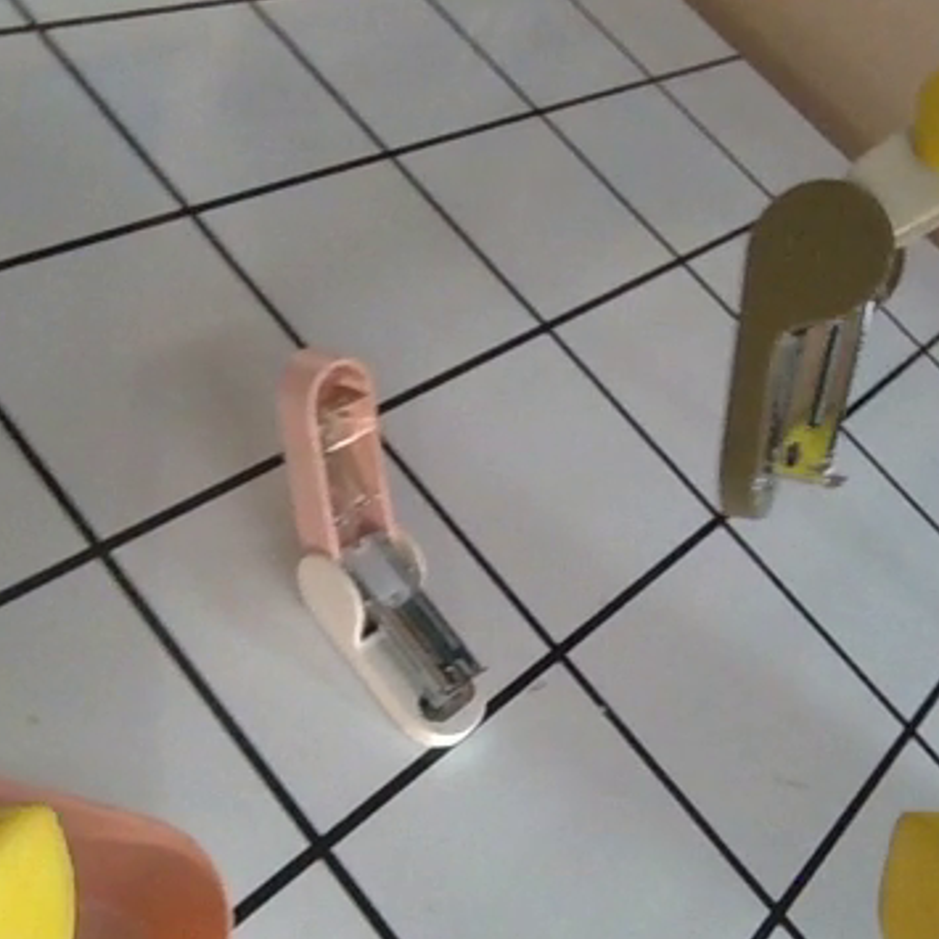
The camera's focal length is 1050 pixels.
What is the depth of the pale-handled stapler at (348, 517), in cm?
28.6
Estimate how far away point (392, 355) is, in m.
0.373
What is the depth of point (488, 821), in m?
0.290
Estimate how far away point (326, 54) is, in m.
0.455
